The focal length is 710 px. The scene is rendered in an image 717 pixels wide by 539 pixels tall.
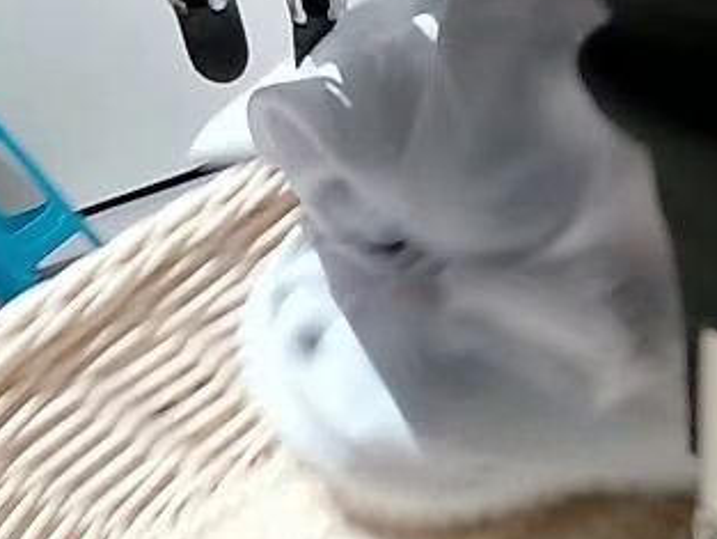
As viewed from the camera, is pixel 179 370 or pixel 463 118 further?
pixel 179 370

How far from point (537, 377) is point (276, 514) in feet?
0.293

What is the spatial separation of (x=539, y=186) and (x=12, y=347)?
0.140 metres

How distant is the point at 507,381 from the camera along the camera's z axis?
115mm

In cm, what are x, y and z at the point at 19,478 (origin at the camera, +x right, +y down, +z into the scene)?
(-8.5, 5.2, 17.6)

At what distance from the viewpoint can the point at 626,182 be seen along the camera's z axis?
9.9 cm

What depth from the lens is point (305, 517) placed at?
170mm

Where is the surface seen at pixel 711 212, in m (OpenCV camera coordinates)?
(0.028, -0.004, 0.057)

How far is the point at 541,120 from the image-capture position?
3.95 inches

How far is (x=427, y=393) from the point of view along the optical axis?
11.9cm

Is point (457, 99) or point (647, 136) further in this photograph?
point (457, 99)

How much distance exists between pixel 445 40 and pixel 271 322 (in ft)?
0.216

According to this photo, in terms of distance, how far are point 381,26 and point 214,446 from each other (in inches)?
5.16

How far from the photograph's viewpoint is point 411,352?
0.121 metres

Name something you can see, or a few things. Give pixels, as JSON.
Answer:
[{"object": "white cloth", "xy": [468, 274]}]

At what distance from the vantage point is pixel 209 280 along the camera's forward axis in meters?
0.200

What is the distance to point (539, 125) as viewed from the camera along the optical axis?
0.330ft

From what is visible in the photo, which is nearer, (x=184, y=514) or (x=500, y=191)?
(x=500, y=191)
